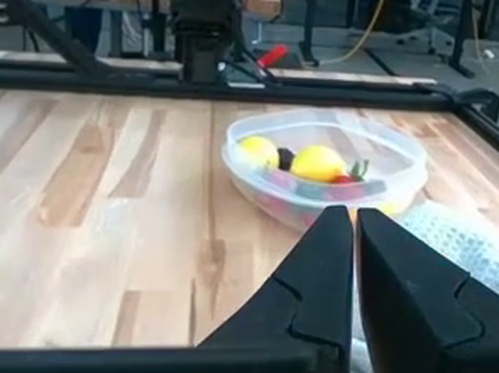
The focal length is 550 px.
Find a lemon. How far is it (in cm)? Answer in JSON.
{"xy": [318, 164], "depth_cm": 49.4}
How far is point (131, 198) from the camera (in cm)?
47.4
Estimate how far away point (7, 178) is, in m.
0.481
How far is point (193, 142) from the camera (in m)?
0.599
